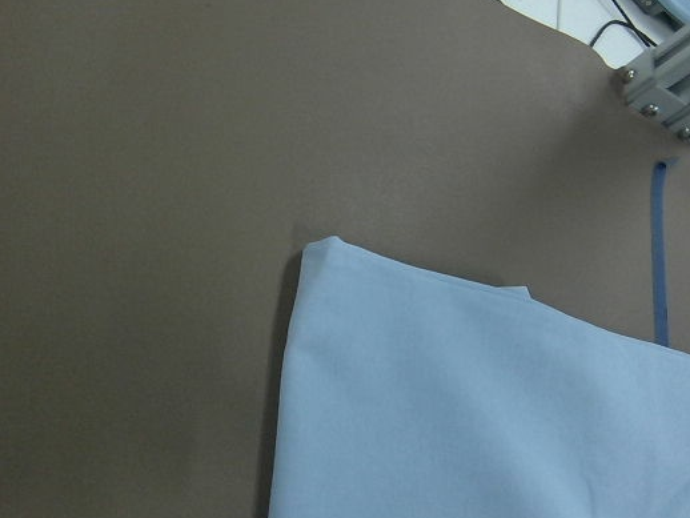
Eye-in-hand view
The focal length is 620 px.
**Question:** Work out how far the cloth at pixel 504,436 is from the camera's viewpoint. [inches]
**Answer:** roughly 10.4 inches

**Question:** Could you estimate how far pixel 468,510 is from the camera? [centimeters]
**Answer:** roughly 24.3 centimeters

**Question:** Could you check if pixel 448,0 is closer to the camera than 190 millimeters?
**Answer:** no

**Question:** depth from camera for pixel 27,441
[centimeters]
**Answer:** roughly 18.6 centimeters

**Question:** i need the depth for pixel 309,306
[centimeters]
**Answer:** roughly 24.5 centimeters

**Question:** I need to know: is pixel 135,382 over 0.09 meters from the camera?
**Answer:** yes

